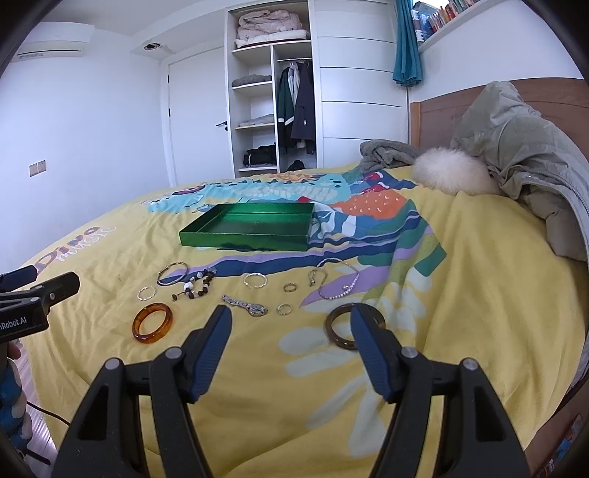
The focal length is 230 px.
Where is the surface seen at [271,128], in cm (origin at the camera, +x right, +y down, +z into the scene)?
(-20.8, -119.7, 203.7)

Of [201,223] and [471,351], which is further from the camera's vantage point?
[201,223]

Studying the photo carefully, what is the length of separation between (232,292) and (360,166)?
0.84 meters

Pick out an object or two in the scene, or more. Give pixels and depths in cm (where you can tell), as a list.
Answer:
- chain bracelet (337, 281)
- sparkly chain (244, 306)
- empty green tray (244, 239): 46.6 cm
- amber bangle (152, 323)
- dark brown bangle (340, 327)

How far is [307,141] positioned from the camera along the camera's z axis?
1.82 m

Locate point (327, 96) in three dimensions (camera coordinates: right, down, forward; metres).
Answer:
(0.267, -1.148, 1.421)

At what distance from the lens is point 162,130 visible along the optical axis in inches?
86.27

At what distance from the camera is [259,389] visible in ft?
0.64

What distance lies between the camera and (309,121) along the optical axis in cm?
156.3

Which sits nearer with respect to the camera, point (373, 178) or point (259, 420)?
point (259, 420)

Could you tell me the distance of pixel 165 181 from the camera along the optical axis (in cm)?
244.1

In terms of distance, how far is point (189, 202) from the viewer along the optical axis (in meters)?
0.84

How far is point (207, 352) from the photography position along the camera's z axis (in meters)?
0.08

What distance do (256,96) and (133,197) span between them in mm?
1660

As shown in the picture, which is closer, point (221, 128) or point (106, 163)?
point (106, 163)

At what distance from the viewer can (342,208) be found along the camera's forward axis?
63.2cm

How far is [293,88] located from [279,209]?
1482 mm

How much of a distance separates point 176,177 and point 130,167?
710 millimetres
